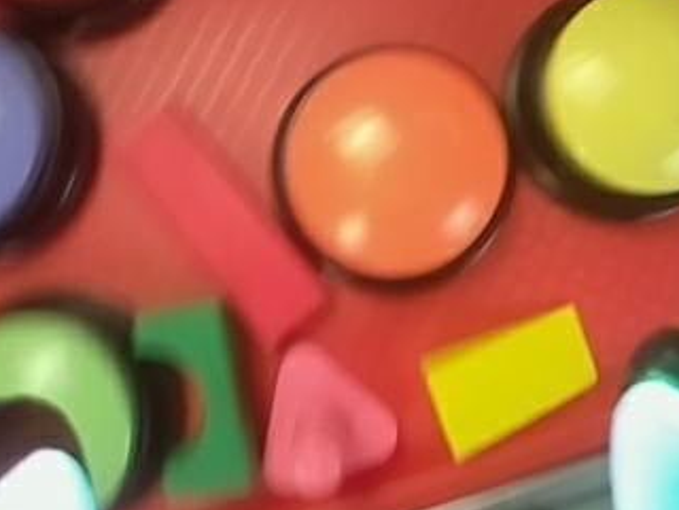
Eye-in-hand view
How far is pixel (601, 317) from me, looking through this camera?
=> 0.261 meters
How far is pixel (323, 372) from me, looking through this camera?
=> 0.253 meters
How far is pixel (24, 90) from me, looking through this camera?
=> 0.243 meters
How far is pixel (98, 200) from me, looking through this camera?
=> 0.269 meters
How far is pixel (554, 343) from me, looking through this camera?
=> 0.254 meters
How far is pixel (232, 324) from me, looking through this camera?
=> 0.251 meters
